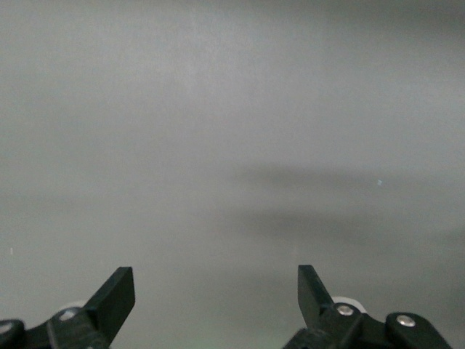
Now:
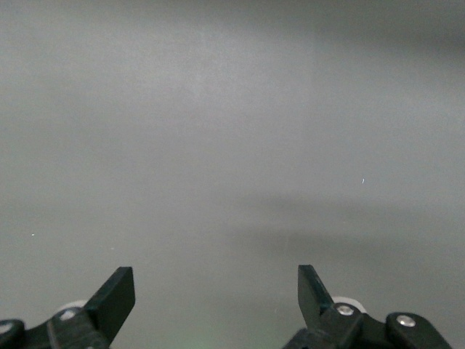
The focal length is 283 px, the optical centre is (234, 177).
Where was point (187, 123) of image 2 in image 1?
[178, 122]
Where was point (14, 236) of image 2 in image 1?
out of view
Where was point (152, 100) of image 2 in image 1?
[138, 96]
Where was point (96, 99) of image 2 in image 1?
[72, 97]
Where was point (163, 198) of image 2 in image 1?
[155, 206]
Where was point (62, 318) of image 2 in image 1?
on the gripper
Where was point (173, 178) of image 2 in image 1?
[165, 184]
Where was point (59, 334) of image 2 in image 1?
on the gripper
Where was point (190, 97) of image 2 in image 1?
[181, 92]
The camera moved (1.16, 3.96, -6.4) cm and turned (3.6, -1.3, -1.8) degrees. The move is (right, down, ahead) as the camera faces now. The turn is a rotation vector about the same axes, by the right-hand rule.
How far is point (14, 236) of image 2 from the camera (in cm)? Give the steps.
Match in image 1: out of view, so can't triangulate
Estimated depth ≈ 63.7 cm
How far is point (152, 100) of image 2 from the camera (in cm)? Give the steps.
Match in image 1: (138, 96)
Lens distortion: small
Without the rotation = (138, 96) rotated by (-3.6, 1.3, 1.8) degrees = (149, 113)
Shift in y = 113 - 100 = 13 px
Pixels from centre = 113 - 177 = -64 px
Depth = (focal length * move down - pixels from centre * move ahead) / shift = (283 * 3.96 - (-64) * (-6.4)) / 13 = (1120.68 - 409.6) / 13 = 711.08 / 13 = 54.7 cm
